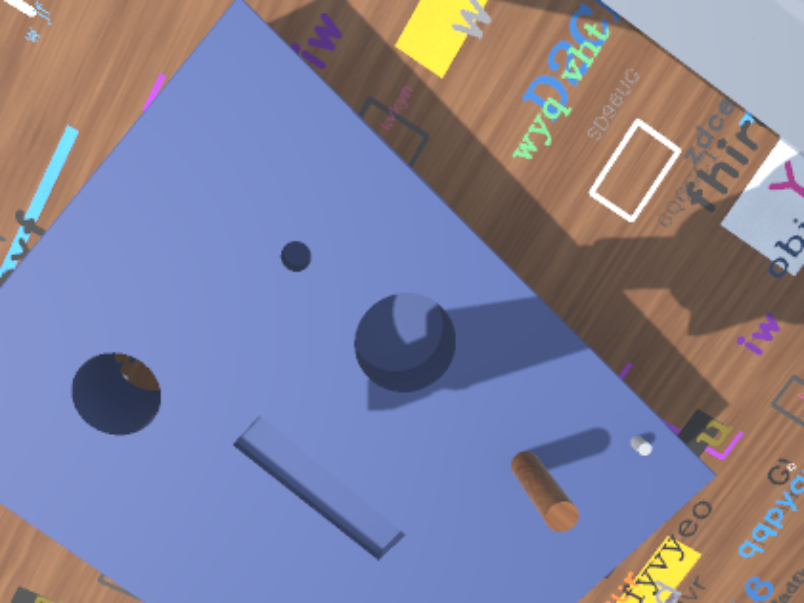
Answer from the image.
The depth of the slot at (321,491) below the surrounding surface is 5 millimeters.
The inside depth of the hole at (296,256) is 14 millimeters.
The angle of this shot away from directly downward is 12 deg.
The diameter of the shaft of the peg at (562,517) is 10 millimeters.
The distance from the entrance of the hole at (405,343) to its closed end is 24 millimeters.
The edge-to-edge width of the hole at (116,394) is 27 millimeters.
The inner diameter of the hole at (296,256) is 9 millimeters.
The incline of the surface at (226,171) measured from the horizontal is 0 deg.
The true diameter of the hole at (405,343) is 32 millimeters.
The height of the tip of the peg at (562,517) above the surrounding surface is 36 millimeters.
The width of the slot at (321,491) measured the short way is 13 millimeters.
